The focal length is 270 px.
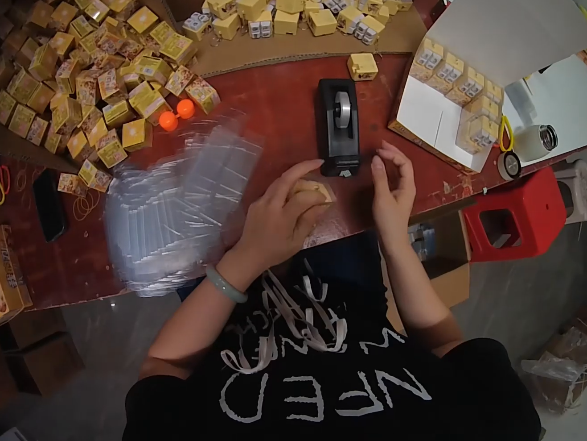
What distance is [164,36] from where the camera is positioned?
369mm

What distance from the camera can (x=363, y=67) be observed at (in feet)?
1.379

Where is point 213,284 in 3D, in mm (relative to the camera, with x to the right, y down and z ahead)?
(-104, 83, 336)

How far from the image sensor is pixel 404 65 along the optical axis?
0.471 meters

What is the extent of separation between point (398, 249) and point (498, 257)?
0.861 metres

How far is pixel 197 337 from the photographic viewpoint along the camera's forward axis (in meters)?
0.328

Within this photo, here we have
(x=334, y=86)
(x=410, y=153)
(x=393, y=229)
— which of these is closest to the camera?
(x=393, y=229)

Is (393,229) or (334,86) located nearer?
(393,229)

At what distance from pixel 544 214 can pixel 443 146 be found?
0.661 m

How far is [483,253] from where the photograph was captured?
93.8 centimetres

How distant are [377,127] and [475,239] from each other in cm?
83.9

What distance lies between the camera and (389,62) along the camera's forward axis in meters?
0.464

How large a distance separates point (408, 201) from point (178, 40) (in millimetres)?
451

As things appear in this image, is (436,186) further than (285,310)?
Yes

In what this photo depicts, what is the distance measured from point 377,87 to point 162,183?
42.5 centimetres

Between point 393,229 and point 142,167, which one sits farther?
point 142,167

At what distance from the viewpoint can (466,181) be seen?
0.466 m

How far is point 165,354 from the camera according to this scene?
1.035 feet

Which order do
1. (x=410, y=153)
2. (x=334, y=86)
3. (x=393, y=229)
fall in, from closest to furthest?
(x=393, y=229) < (x=334, y=86) < (x=410, y=153)

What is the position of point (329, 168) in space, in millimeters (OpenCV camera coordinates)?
(58, -85, 439)

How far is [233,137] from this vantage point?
1.427 ft

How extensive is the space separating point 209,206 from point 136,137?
180mm

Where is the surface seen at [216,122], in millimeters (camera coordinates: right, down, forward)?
(-134, -167, 439)
